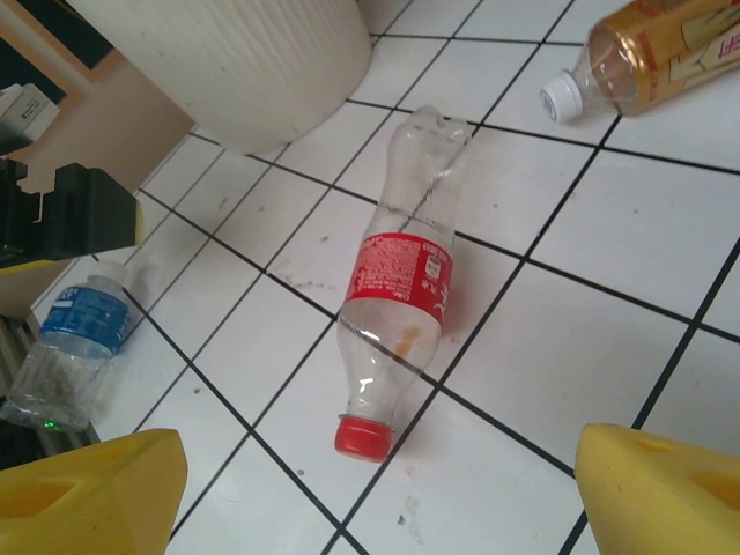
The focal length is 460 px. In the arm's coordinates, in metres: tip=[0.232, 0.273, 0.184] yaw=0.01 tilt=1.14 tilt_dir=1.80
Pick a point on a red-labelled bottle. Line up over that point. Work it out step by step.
Red-labelled bottle: at (399, 295)
Where the gripper would land: (530, 543)
Offset right in the picture: about -0.037 m
Offset up in the picture: about 0.117 m
Picture right, in the arm's axes = (cos(yaw), sin(yaw)) = (cos(0.01), sin(0.01)) = (1.000, 0.010)
Picture up, in the arm's axes = (-sin(yaw), cos(yaw)) = (-0.010, 1.000)
Move = offset right * picture right + offset up * picture up = -0.037 * (1.000, 0.010) + 0.117 * (-0.010, 1.000) = (-0.038, 0.117) m
Goal = tip + move = (0.232, 0.273) + (-0.038, 0.117) = (0.194, 0.390) m
Length of the move = sqrt((-0.038)^2 + 0.117^2) = 0.123 m
Lined up before the move (within 0.02 m)? 0.123 >= 0.02, so no
